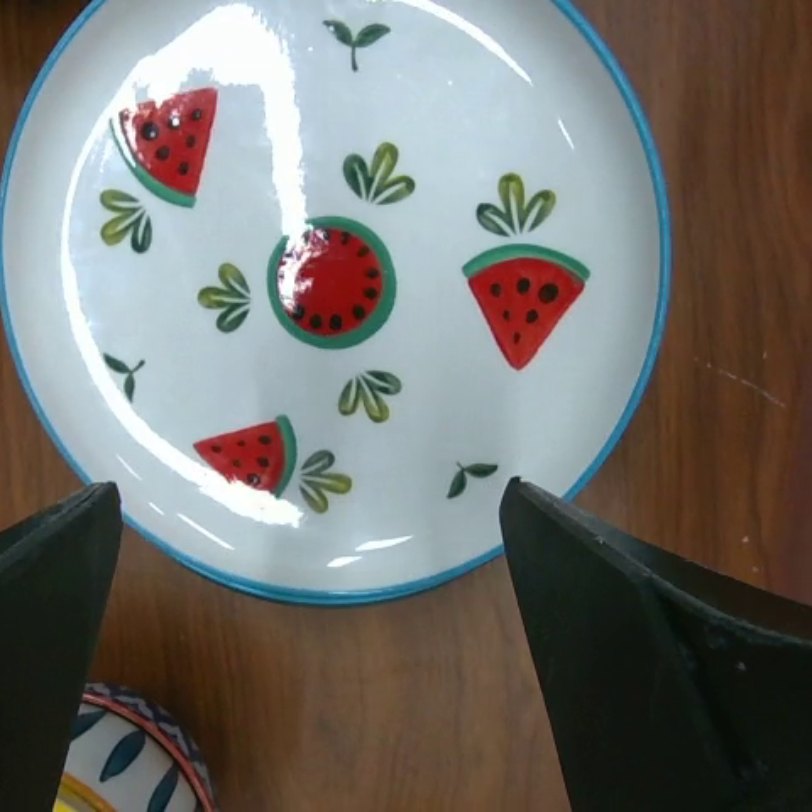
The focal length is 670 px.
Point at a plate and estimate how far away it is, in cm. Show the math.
Location: (332, 254)
Edge pixels: (0, 301), (665, 301)
Apparent span = 665 - 0 = 665 px
True span ≈ 20.5 cm
Depth = focal length · true span / apparent span = 670 · 20.5 / 665 = 20.7 cm
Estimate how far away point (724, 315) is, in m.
0.250
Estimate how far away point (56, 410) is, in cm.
23.1
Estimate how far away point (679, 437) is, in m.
0.253
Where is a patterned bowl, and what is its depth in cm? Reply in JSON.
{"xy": [134, 760], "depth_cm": 21.0}
